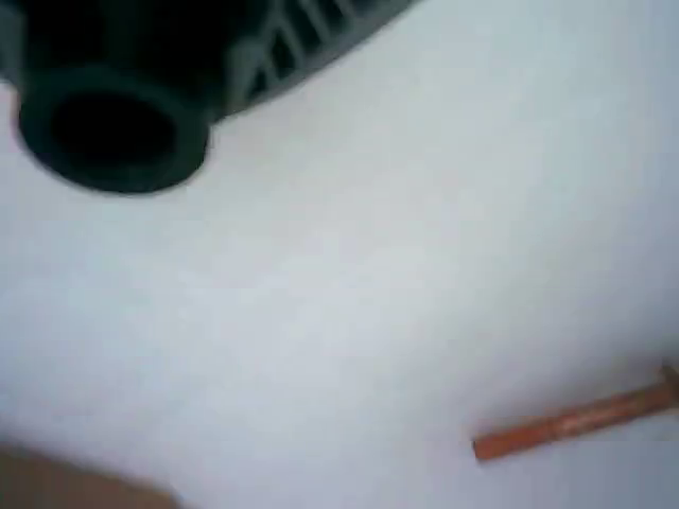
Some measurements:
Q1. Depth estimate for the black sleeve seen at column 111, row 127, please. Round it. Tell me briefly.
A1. That's 8 cm.

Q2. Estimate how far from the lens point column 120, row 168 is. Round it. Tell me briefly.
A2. Roughly 8 cm from the viewpoint.

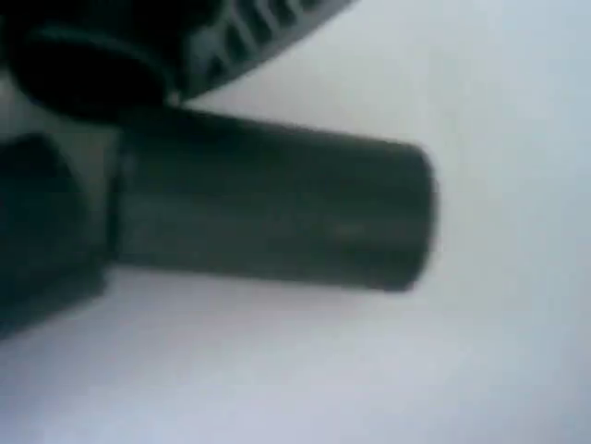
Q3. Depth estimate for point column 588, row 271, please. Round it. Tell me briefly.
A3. That's 13 cm.

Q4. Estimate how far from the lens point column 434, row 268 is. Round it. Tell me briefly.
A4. Roughly 14 cm from the viewpoint.

